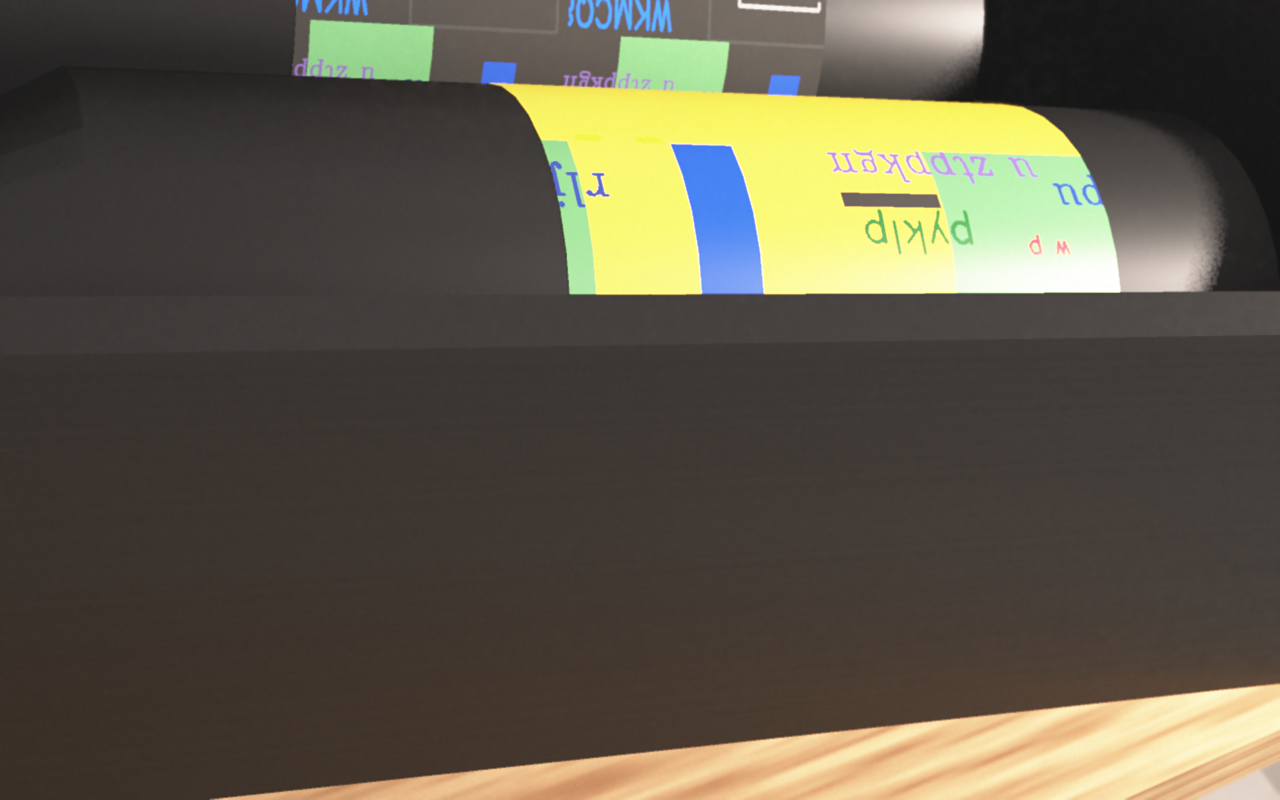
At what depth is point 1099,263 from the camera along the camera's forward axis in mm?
382

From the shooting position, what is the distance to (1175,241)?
39.1cm

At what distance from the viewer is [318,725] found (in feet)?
1.106

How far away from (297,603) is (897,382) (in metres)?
0.099

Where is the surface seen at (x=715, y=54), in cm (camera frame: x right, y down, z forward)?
(1.6, -7.2, 41.4)

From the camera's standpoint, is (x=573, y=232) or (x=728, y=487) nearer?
(x=728, y=487)

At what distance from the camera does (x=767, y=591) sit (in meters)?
0.345

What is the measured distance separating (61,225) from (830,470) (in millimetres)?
127

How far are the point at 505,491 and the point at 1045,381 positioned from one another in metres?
0.089

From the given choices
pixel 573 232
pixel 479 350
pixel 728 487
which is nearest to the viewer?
pixel 479 350

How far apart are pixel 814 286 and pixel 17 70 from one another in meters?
0.150

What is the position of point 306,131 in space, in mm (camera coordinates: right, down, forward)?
(-56, -45, 330)

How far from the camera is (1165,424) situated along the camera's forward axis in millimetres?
339

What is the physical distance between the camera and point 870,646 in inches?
14.66

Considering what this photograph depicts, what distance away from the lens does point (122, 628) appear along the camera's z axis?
29.8 cm

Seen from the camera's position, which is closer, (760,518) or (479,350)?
(479,350)

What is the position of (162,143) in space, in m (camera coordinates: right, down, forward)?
(-0.077, -0.041, 0.318)

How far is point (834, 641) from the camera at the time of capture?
1.203 ft

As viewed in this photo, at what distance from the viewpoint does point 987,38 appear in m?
0.530

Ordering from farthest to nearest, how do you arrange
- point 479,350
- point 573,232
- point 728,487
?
point 573,232 > point 728,487 > point 479,350

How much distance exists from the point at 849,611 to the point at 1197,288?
0.327 ft
